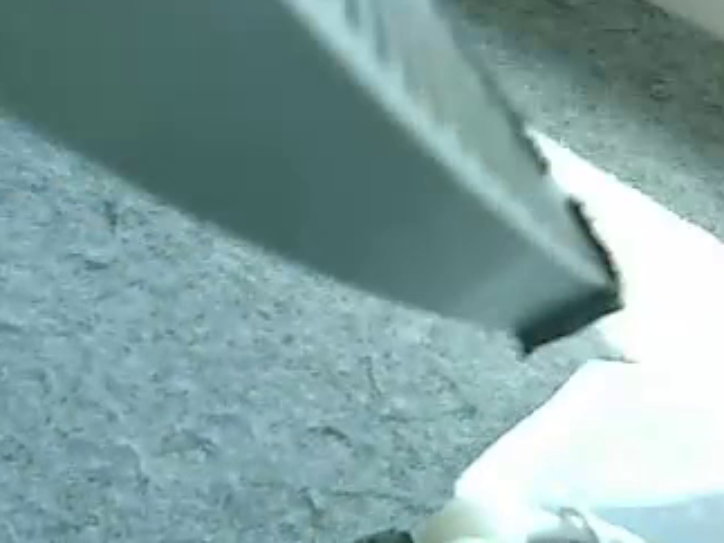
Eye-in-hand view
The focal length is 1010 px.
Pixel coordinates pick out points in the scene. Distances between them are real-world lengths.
(1) distance from pixel 79,348 to pixel 592,364?
Solution: 16.6 centimetres
(2) What is the depth separation between pixel 332,102 and pixel 509,90, the farther of the two?
Solution: 39.0 centimetres
(3) How far from the camera would you say pixel 610,355 is?
Solution: 34.7 centimetres
(4) Which of these is closer to the viewer: pixel 592,364 or pixel 227,66?
Solution: Pixel 227,66
(5) Say how far pixel 227,66 is from pixel 610,355.
Solution: 29.8 centimetres
(6) For pixel 79,348 and pixel 303,162, which is farther from the camera?
Solution: Pixel 79,348
